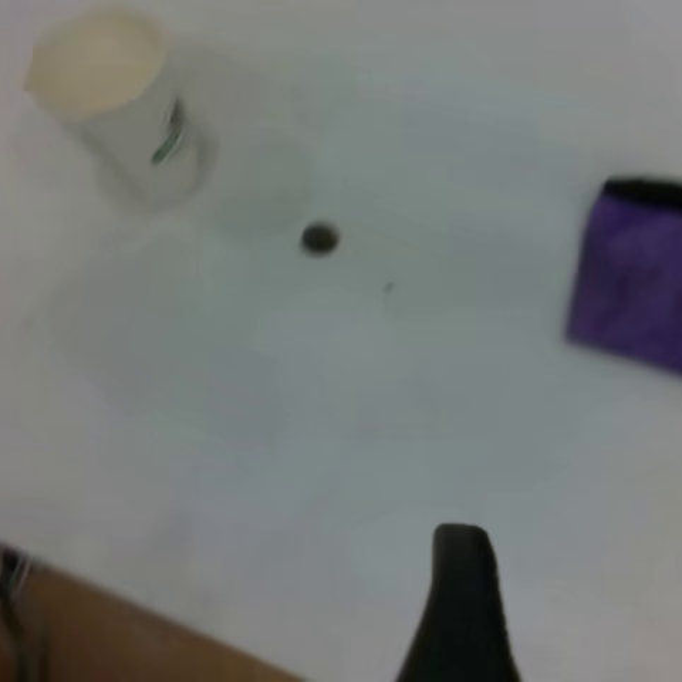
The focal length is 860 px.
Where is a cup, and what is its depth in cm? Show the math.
Location: (100, 71)
Edges: (85, 146), (168, 62)
Size in the image = √((168 - 85)² + (146 - 62)²) = 118 px
Real size ≈ 7.0 cm
Depth = focal length × real size / size in the image = 860 × 7.0 / 118 = 51.0 cm
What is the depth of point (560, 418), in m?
0.504
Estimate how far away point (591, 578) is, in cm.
46.6
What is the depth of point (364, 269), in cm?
56.2
